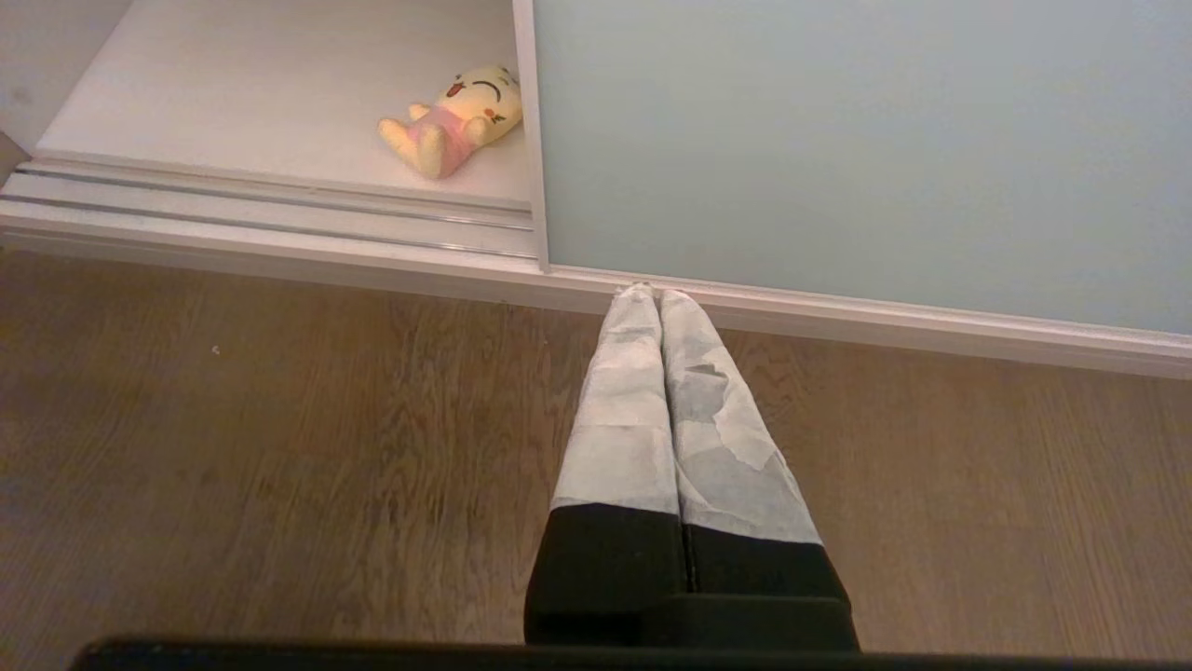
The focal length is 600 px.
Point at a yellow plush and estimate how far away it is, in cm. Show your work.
Position in the image: (473, 113)
Edge pixels: (441, 94), (474, 150)
Size in the image = sqrt((474 - 441)^2 + (150 - 94)^2) = 65 px
True size ≈ 7.5 cm
Depth = focal length * true size / size in the image = 600 * 7.5 / 65 = 69.2 cm
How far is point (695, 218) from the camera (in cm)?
59.1
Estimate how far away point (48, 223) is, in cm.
71.8
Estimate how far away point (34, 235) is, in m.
0.74
